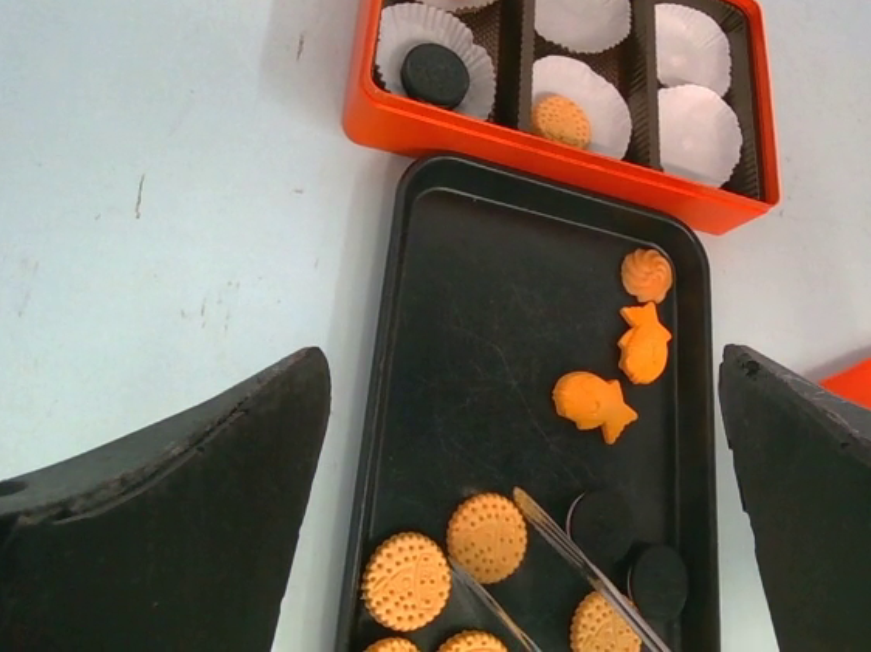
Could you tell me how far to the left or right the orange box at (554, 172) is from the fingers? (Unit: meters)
0.019 m to the right
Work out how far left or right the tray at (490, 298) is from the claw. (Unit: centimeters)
2.4 cm to the left
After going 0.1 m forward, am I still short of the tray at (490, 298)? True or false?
true
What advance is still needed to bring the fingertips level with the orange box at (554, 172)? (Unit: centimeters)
26.1 cm
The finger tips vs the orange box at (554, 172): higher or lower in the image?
lower
